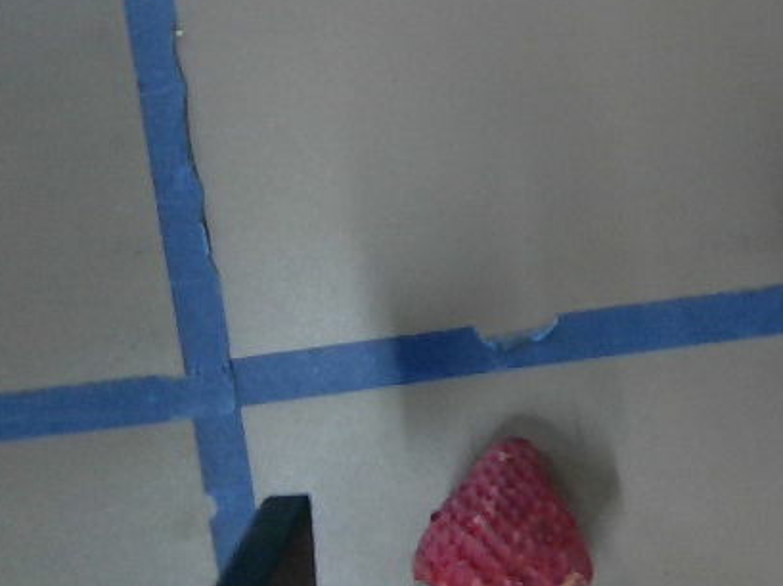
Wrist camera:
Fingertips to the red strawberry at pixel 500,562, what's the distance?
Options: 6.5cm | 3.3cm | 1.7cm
1.7cm
